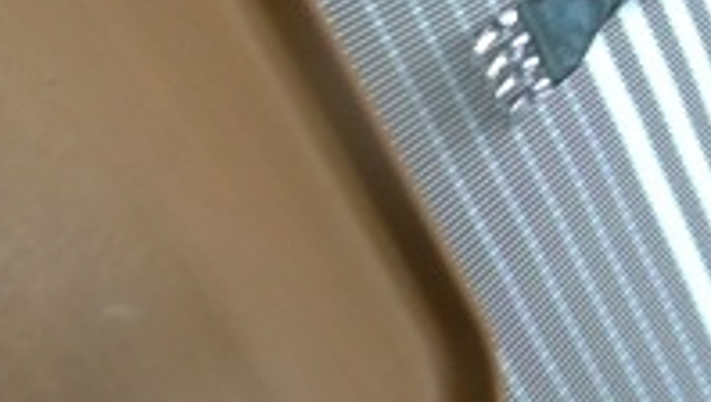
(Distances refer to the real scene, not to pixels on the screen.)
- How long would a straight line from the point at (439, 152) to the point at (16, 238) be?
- The estimated distance from the point at (16, 238) to the point at (439, 152) is 9.6 cm.
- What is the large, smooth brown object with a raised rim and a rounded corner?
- A tray or shallow container
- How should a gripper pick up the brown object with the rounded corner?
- Grip it by its raised rim and keep it level while lifting.
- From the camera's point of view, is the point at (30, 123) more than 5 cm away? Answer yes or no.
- Yes
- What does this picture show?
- A close, blurry view of part of a smooth brown tray-like object on a grey and white striped surface, with a dark grey-green piece with shiny bumps at the top right.
